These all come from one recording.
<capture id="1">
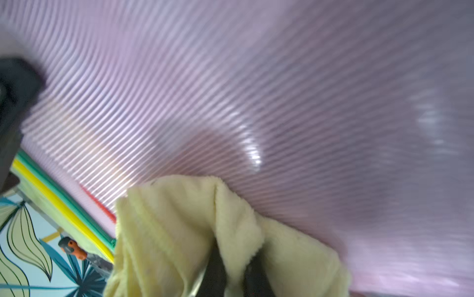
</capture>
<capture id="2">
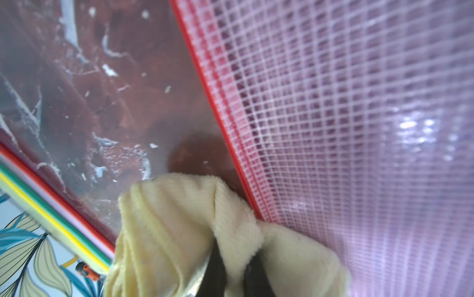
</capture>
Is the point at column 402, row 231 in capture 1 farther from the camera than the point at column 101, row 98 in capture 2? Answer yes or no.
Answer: No
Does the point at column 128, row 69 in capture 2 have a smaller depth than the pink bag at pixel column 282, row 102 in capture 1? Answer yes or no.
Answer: No
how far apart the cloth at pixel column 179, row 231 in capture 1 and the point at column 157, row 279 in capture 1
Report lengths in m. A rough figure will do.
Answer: Approx. 0.02m
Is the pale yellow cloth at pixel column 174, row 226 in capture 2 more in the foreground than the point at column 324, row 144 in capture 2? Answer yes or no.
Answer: No
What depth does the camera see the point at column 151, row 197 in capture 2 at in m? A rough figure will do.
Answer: Approx. 0.08m
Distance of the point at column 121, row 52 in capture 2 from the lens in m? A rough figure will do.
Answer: Approx. 0.07m
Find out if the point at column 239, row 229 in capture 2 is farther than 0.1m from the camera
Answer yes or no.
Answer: No
